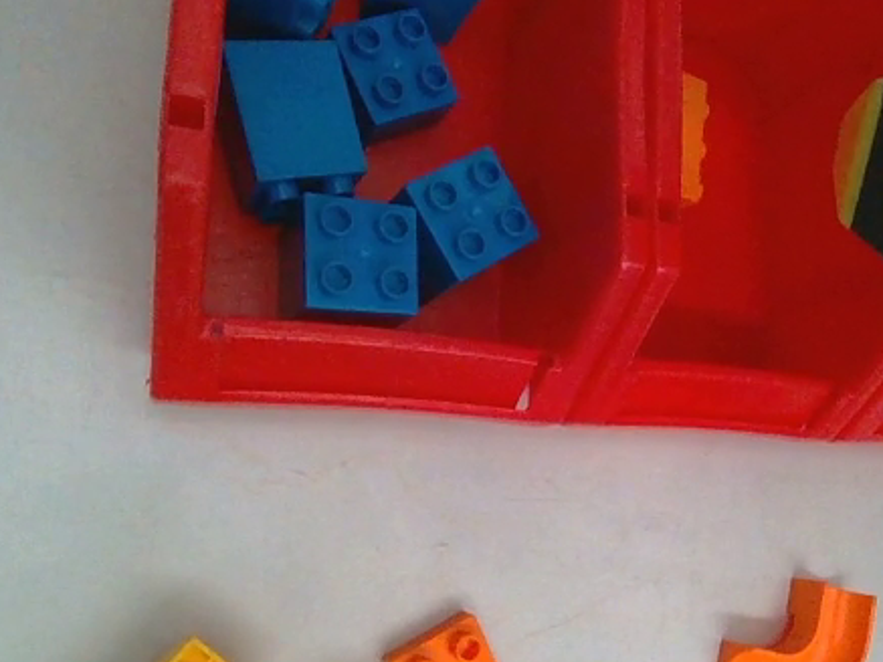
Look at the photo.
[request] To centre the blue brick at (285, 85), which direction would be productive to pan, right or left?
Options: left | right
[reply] left
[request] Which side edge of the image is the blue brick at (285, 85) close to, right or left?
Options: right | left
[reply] left
